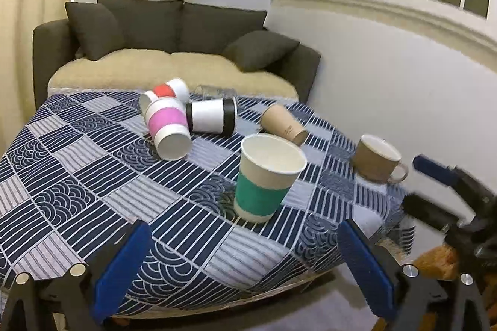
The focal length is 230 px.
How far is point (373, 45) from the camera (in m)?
0.78
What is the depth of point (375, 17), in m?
0.73
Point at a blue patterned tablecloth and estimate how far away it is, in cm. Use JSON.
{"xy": [93, 191], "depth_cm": 25.1}
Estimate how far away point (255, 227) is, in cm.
27.4
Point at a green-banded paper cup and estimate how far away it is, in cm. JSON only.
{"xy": [265, 178], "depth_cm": 23.3}
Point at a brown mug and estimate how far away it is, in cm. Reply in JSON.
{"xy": [377, 159], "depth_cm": 40.5}
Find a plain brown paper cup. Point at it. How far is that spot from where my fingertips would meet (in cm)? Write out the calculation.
Where the fingertips would meet: at (245, 218), depth ~ 13.1 cm
Plain brown paper cup: at (283, 123), depth ~ 45.6 cm
Ahead = object depth - fingertip depth = 45.6 - 13.1 = 32.5 cm
Right of the fingertips ~ 7.5 cm
Down from the fingertips ~ -10.2 cm
Total distance = sqrt(ahead**2 + right**2 + down**2) = sqrt(32.5**2 + 7.5**2 + (-10.2)**2) = 34.9 cm
